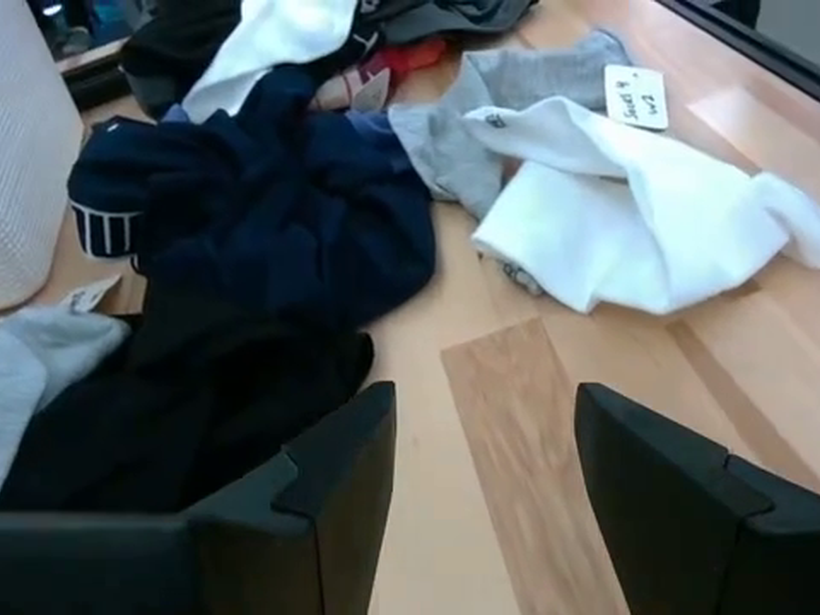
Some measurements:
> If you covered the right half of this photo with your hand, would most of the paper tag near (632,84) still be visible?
no
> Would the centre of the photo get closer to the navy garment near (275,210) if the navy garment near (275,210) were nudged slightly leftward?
no
